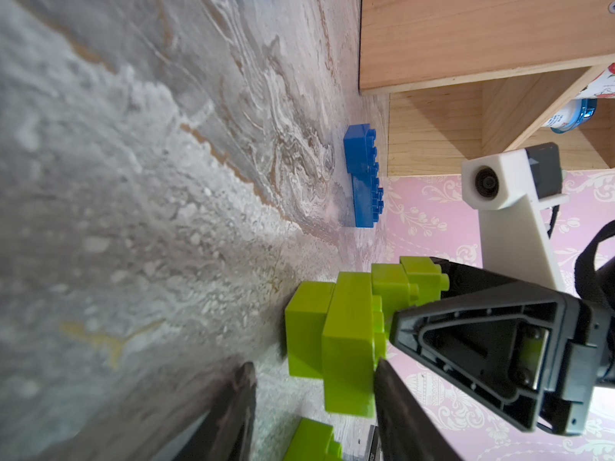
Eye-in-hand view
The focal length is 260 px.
[request] The stepped lime green lego block at (312,445), left or right of the fingertips, and how much? (in mm)
[reply] left 2 mm
[request] Which way, up or down in the wrist camera picture, should the jaws move so they point straight at the stepped lime green lego block at (312,445)?
[reply] down
[request] Given the gripper's current pointing direction, how far ahead of the fingertips is the stepped lime green lego block at (312,445)? (in mm)
[reply] ~10 mm
